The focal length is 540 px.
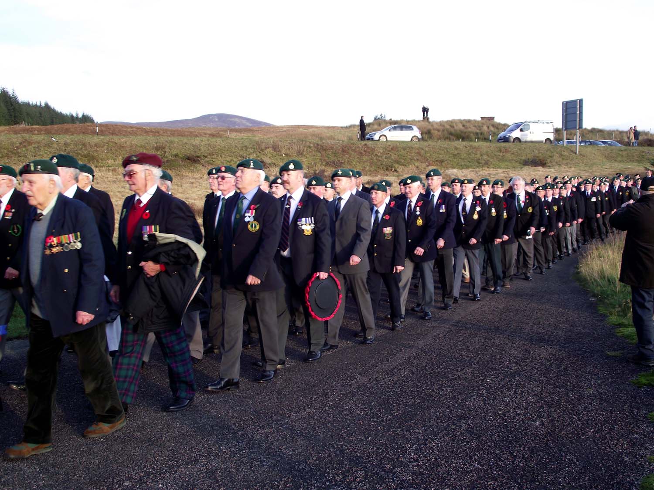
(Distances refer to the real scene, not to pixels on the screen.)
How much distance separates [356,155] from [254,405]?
3215cm

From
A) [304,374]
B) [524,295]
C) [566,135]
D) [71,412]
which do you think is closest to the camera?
[71,412]

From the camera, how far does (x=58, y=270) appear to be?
13.2 feet

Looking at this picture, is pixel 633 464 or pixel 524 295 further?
pixel 524 295

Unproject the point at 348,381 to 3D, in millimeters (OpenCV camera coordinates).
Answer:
(217, 1403, 5555)

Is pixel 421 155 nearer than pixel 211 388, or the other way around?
pixel 211 388

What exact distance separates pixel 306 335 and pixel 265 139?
3220cm

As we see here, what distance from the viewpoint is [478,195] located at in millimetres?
10727

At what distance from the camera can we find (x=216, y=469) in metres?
3.76

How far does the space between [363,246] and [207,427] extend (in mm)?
3307

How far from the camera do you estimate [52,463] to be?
3887 mm

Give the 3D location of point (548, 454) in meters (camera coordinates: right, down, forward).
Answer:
(1.62, 1.53, 3.94)

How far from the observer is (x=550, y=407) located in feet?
15.7

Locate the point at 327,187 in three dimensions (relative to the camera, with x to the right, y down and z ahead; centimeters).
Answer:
(0, -81, 751)

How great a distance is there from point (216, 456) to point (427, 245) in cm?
540

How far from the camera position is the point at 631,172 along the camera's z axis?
35.5 meters

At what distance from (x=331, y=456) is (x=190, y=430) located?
1232 millimetres

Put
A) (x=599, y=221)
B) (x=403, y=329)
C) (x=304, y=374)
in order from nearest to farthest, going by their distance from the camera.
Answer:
(x=304, y=374)
(x=403, y=329)
(x=599, y=221)

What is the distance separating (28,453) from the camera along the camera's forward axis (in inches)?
156

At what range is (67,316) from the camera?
403 cm

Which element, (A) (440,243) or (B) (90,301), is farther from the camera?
(A) (440,243)

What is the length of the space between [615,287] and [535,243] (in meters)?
3.32

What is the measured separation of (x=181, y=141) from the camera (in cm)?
3438
